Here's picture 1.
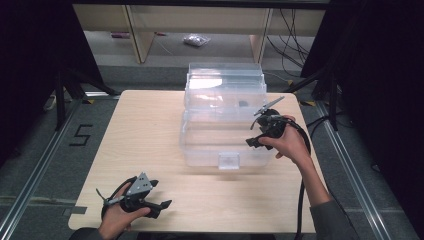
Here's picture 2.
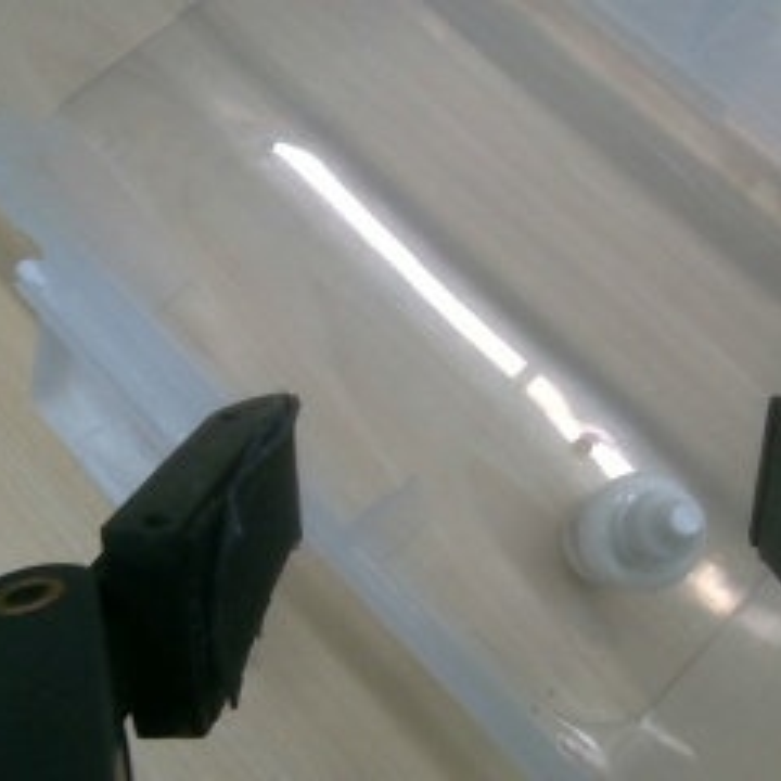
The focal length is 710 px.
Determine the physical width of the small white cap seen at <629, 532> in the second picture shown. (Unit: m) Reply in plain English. It measures about 0.044 m.
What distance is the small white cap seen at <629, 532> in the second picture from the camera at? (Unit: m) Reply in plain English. Estimated at 0.231 m.
